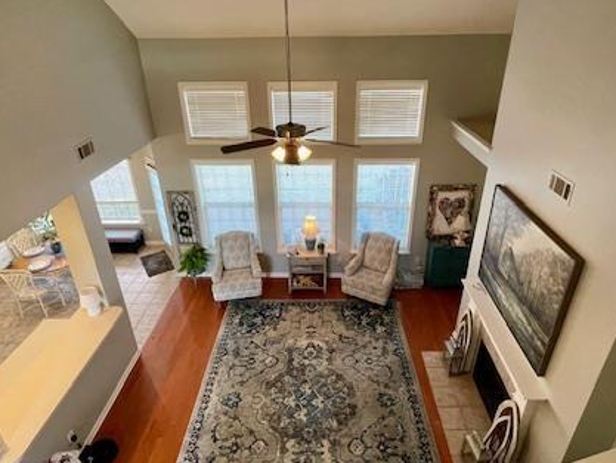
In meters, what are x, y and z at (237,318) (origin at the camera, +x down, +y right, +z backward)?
(1.39, -1.14, -6.56)

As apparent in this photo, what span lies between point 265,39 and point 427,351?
516cm

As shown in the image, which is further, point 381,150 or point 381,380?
point 381,150

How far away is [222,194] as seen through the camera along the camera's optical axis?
7.03 meters

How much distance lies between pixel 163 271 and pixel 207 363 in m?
2.90

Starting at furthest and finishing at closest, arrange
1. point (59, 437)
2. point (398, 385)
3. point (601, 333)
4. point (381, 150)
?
point (381, 150)
point (398, 385)
point (59, 437)
point (601, 333)

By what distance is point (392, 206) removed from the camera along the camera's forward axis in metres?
6.82

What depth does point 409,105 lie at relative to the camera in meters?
6.05

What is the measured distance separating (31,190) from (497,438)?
5087mm

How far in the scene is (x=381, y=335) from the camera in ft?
20.1

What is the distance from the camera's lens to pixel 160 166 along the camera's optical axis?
22.3 ft

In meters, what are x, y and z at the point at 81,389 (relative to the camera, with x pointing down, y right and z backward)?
(1.75, -2.52, -4.63)

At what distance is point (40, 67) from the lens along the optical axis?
375cm

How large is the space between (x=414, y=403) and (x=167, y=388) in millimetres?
3207

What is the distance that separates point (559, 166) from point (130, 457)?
521cm

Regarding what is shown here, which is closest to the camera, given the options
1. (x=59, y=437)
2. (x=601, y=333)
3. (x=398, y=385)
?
(x=601, y=333)

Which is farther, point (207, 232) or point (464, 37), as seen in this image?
point (207, 232)

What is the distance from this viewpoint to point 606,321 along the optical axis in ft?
8.57

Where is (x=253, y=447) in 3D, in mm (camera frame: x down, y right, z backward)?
(2409, -607, -4655)

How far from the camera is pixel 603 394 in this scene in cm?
276

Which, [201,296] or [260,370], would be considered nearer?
[260,370]

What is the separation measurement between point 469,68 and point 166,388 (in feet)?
20.5

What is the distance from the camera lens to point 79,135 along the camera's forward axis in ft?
14.4
